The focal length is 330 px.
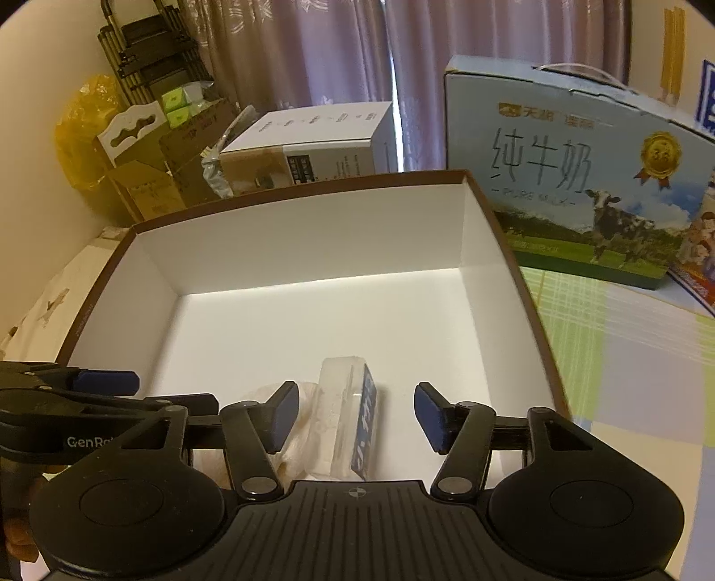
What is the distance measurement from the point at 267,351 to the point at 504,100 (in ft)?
1.007

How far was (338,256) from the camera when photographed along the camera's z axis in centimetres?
33.2

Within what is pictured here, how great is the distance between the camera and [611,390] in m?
0.227

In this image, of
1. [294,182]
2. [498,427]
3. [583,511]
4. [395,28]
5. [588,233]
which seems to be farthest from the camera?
[395,28]

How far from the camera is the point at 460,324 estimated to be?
293mm

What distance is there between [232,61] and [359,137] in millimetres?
1449

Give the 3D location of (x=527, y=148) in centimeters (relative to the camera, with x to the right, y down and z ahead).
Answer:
(14.4, -13.6, 23.2)

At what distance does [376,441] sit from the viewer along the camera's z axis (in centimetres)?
24.3

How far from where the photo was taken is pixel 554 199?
0.848 feet

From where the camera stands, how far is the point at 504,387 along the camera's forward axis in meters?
0.208

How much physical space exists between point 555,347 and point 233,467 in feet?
0.959

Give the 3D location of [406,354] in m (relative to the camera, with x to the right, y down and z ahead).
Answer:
(0.043, 0.039, 0.286)

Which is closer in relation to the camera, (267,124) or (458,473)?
(458,473)

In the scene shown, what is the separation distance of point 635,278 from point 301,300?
379 millimetres

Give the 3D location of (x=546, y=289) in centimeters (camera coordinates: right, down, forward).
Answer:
(19.8, -2.1, 30.9)

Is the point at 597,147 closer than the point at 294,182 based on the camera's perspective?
Yes

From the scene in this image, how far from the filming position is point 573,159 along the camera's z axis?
22.1 centimetres

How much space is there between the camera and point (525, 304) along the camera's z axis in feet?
0.555

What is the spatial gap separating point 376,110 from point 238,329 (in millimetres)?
293

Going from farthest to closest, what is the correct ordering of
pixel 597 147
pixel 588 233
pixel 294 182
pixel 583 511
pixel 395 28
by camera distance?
pixel 395 28, pixel 294 182, pixel 588 233, pixel 597 147, pixel 583 511

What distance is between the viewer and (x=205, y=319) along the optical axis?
35.6 centimetres

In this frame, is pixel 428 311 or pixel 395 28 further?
pixel 395 28

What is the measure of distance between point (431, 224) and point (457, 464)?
264 millimetres
